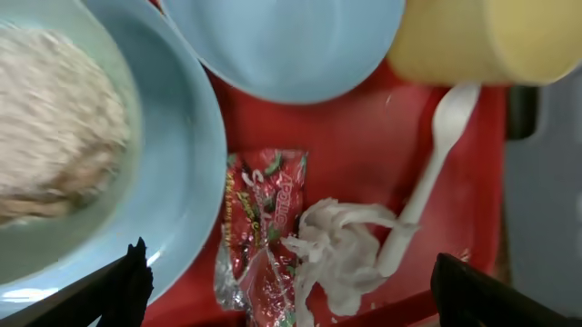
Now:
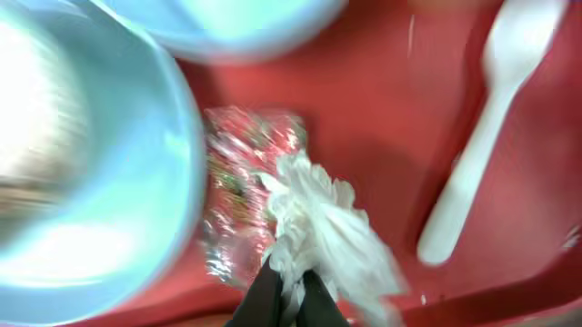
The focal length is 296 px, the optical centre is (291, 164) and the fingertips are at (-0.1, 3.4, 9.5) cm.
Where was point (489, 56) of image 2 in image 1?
[434, 126]
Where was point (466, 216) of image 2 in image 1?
[411, 237]
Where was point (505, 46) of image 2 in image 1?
[444, 120]
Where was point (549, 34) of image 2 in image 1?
[467, 117]
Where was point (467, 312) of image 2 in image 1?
[399, 314]
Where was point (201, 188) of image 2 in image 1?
[221, 204]
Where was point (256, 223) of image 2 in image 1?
[262, 245]
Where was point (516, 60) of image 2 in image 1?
[449, 131]
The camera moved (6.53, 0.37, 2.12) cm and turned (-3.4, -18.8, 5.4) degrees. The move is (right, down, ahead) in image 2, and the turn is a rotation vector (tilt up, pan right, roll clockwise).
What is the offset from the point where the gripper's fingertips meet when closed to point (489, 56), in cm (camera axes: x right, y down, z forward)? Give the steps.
Match in image 1: (434, 126)
Lens distortion: small
Without the rotation = (434, 126) rotated by (3.4, 18.8, -5.4) degrees = (579, 73)
Shift in x = 579 − 489 = 90 px
Pixels from centre = 579 − 291 = 288 px
Depth = (focal length × move right − pixels from centre × move ahead) / shift = (296 × 6.53 − 288 × 2.12) / 90 = (1932.88 − 610.56) / 90 = 1322.32 / 90 = 14.7 cm
Right of the camera ≈ 10.0 cm
Down from the camera ≈ -5.4 cm
From the fingertips = (right, down, depth) − fingertips = (10.0, -5.4, 14.7) − (-0.1, 3.4, 9.5) = (10.1, -8.8, 5.2) cm
If I closed now, would that point be between the fingertips? no
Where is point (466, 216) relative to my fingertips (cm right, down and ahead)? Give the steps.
Match in image 1: (411, 237)
Lens distortion: small
Without the rotation = (411, 237) rotated by (3.4, 18.8, -5.4) degrees = (552, 214)
Shift in x = 552 − 466 = 86 px
Pixels from centre = 552 − 291 = 261 px
Depth = (focal length × move right − pixels from centre × move ahead) / shift = (296 × 6.53 − 261 × 2.12) / 86 = (1932.88 − 553.32) / 86 = 1379.56 / 86 = 16.0 cm
Right of the camera = (x − centre x) × depth / focal length = (466 − 291) × 16.0 / 296 = 9.5 cm
Down from the camera = (y − centre y) × depth / focal length = (216 − 164) × 16.0 / 296 = 2.8 cm
From the fingertips = (right, down, depth) − fingertips = (9.5, 2.8, 16.0) − (-0.1, 3.4, 9.5) = (9.6, -0.6, 6.5) cm
If I closed now, would that point be between the fingertips? no
